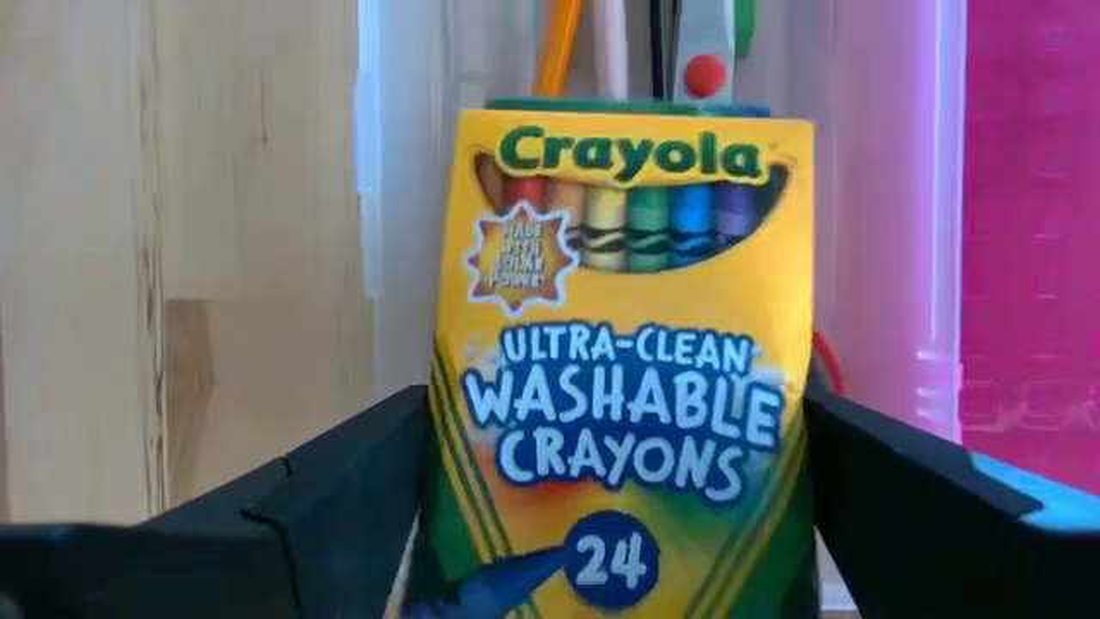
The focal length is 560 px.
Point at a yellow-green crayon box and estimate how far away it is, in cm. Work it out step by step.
Location: (616, 504)
Endpoints: (433, 363), (806, 366)
Size in pixels = sqrt((806 - 433)^2 + (366 - 363)^2) = 373 px
True size ≈ 6.1 cm
Distance from the camera = focal length * true size / size in pixels = 560 * 6.1 / 373 = 9.2 cm
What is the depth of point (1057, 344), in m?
0.16
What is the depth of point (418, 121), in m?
0.16
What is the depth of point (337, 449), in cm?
7.7
